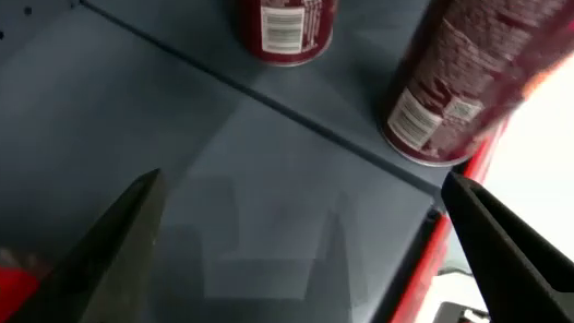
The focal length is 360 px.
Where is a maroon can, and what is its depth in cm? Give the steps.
Position in the image: (286, 23)
Edges: (240, 31), (332, 31)
Apparent span = 332 - 240 = 92 px
Physical span ≈ 5.9 cm
Distance from the camera = focal length · physical span / apparent span = 360 · 5.9 / 92 = 23.1 cm
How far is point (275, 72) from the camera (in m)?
0.241
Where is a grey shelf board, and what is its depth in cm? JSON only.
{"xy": [291, 222], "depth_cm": 20.4}
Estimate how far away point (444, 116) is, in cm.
17.6
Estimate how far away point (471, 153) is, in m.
0.211
